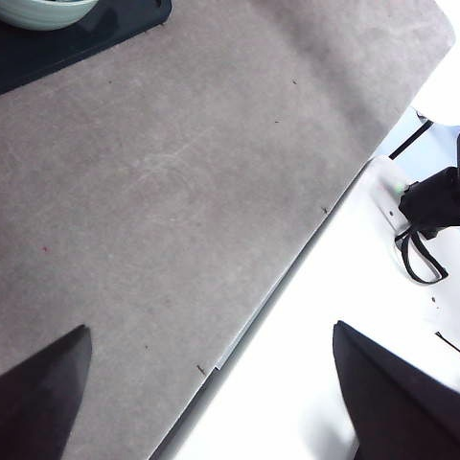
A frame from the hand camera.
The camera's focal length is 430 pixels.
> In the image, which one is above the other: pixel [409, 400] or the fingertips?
the fingertips
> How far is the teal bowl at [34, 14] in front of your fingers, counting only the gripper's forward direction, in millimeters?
about 232 mm
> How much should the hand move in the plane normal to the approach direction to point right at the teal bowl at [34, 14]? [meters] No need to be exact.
left 0.13 m, up 0.11 m
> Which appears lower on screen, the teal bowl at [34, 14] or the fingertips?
the fingertips
